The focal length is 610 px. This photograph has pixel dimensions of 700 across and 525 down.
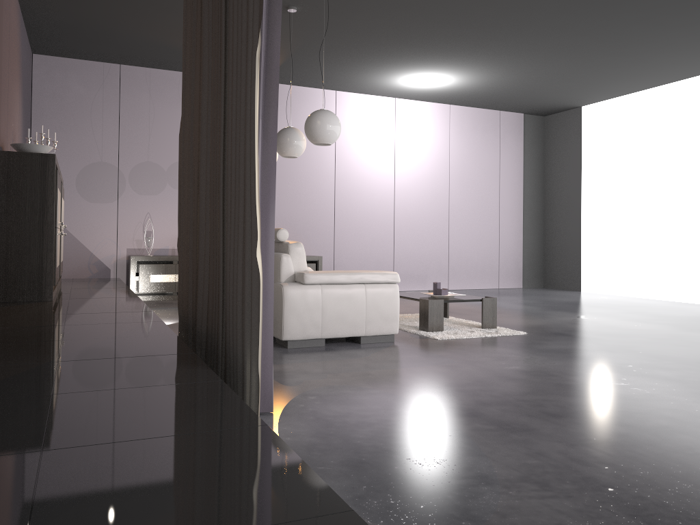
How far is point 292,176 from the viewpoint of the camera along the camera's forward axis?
8696 millimetres

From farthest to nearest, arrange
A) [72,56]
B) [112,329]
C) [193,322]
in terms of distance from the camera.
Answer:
1. [72,56]
2. [193,322]
3. [112,329]

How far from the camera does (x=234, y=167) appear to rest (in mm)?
2490

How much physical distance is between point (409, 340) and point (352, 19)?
10.9ft

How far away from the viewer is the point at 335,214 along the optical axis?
29.4 ft

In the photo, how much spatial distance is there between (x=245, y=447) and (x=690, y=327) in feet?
17.9

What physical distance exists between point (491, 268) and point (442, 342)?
18.9 ft

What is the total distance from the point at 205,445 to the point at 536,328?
180 inches

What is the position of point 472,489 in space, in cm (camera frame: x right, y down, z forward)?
(38, 79, 186)

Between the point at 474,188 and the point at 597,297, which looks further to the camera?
the point at 474,188

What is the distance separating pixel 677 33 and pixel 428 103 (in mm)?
3908

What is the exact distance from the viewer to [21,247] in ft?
14.2

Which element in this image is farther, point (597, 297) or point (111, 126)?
point (597, 297)

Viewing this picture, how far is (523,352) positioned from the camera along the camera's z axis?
422cm

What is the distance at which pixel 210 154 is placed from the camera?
9.78 ft

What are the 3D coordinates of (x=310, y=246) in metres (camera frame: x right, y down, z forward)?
(-0.58, 0.20, 8.79)

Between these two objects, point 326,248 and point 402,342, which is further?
point 326,248

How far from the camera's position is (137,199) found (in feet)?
25.7

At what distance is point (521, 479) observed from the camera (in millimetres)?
1940

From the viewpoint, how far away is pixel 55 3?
5.79 m

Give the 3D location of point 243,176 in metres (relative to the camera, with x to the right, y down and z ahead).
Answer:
(-0.42, -0.22, 2.39)

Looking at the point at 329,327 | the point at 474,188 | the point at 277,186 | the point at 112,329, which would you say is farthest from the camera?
the point at 474,188

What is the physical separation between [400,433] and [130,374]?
1050 millimetres
